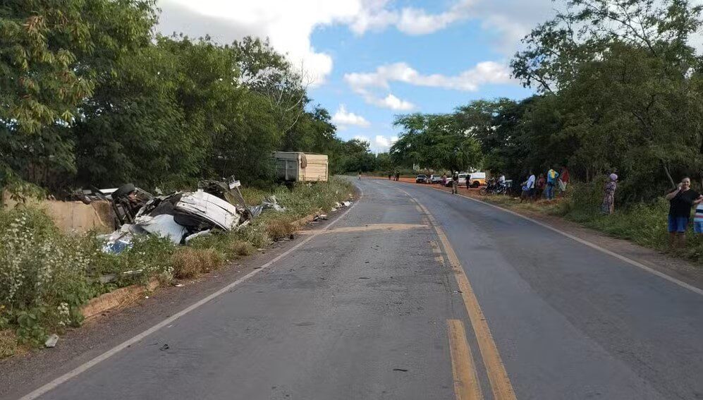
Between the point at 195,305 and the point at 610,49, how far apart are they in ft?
57.8

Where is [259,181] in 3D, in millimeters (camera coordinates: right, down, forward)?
(-5063, -1005, 31641)

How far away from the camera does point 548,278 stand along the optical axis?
9.36 m

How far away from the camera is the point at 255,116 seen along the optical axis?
2734 cm

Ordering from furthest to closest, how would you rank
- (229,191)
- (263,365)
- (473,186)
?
(473,186) > (229,191) > (263,365)

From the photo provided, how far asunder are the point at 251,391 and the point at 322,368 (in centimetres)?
75

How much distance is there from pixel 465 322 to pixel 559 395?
2192 mm

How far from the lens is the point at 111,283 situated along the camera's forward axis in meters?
8.32

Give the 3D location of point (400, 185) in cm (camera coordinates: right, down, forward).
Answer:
(551, -165, 6444)

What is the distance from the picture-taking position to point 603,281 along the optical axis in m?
9.00

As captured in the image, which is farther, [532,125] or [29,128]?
[532,125]

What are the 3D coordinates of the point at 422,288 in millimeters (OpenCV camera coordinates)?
(1051, 1313, 8602)

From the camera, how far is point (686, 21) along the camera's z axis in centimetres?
2041

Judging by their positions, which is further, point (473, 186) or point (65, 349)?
point (473, 186)

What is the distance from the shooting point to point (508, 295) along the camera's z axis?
26.5ft

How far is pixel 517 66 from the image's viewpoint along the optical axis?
38656 mm

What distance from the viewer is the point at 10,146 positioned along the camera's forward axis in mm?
10883

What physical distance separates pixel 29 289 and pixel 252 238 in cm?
715

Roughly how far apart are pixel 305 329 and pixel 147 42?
10140 millimetres

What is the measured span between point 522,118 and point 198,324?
120 feet

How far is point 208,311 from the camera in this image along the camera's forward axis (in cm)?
741

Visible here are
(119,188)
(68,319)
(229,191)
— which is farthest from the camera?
(229,191)
